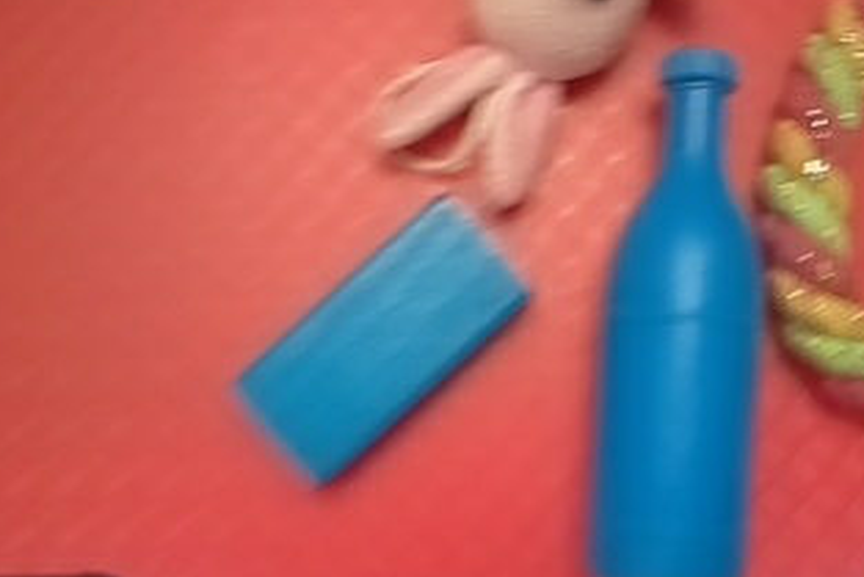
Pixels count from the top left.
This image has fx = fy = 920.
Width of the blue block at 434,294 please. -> about 2.9 cm
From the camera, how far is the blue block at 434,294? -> about 19.3 cm
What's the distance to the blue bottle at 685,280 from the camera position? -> about 18.0 cm
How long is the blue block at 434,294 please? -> about 6.1 cm
